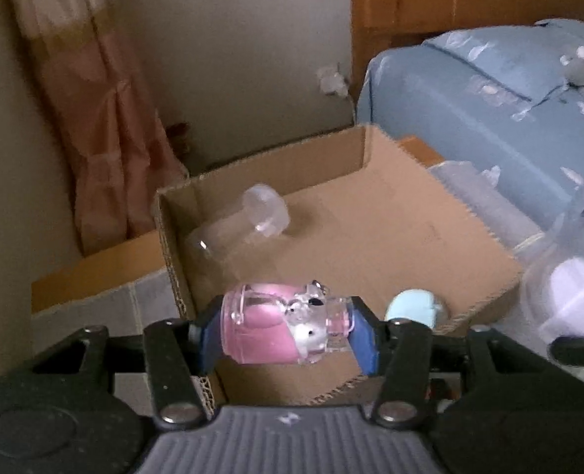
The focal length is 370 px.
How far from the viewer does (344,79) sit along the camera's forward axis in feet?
4.03

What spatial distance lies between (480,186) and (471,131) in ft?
1.29

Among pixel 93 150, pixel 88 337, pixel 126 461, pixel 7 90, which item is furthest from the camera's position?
pixel 93 150

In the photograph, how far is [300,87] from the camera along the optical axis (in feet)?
4.01

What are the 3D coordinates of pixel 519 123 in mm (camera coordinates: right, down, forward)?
(534, -258, 714)

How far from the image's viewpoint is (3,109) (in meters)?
0.46

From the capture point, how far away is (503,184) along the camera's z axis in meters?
0.70

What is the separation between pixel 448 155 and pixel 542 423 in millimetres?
893

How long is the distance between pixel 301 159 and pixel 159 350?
332mm

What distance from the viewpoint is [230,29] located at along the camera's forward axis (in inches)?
38.76

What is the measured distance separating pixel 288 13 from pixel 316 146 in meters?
0.87

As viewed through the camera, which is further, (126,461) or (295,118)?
(295,118)

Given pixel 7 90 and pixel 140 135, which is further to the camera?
pixel 140 135

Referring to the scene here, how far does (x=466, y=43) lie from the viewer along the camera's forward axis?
2.945ft

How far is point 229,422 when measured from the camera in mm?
59

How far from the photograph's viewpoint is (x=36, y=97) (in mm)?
628

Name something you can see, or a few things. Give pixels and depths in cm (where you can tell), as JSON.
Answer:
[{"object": "open cardboard box", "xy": [391, 226], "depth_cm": 37.2}, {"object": "clear plastic jar", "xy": [244, 221]}, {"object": "pink curtain", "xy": [85, 82], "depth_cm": 64.2}, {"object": "bed", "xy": [515, 132], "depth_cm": 69.4}]

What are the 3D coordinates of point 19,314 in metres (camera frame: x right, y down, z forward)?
(-0.356, 0.107, 0.381)
